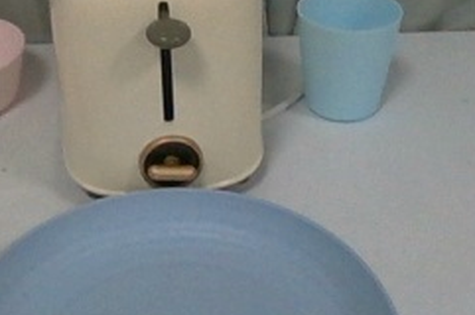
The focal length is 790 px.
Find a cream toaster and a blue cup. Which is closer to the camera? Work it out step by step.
Cream toaster: pixel (156, 22), depth ≈ 42.7 cm
Blue cup: pixel (349, 81), depth ≈ 57.8 cm
Depths: 42.7 < 57.8
Closer: cream toaster
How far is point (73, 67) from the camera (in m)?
0.468
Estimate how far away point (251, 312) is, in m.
0.427
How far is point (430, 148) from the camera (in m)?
0.568
